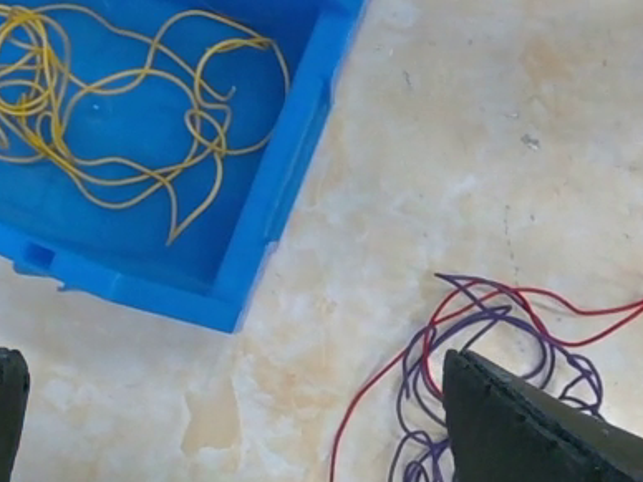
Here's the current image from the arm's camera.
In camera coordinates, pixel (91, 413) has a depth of 14 in.
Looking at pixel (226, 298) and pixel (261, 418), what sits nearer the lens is pixel (226, 298).
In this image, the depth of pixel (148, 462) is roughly 13 in.
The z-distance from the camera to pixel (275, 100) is 14 in.
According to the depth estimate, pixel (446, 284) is 14 in from the camera.
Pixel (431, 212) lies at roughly 14 in from the camera.
